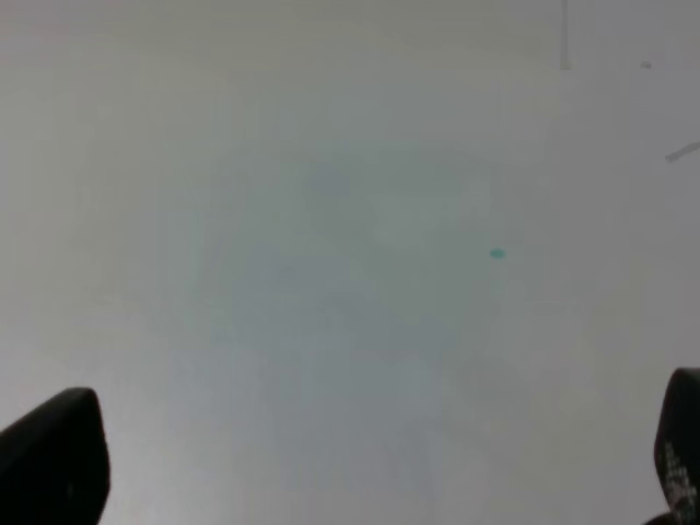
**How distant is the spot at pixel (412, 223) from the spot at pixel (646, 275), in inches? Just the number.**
5.8

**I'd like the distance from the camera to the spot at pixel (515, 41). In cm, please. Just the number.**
52.7

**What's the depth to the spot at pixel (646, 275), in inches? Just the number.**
16.3

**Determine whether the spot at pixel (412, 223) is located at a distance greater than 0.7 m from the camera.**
no

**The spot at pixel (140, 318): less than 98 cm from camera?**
yes

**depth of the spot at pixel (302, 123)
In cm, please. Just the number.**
48.4

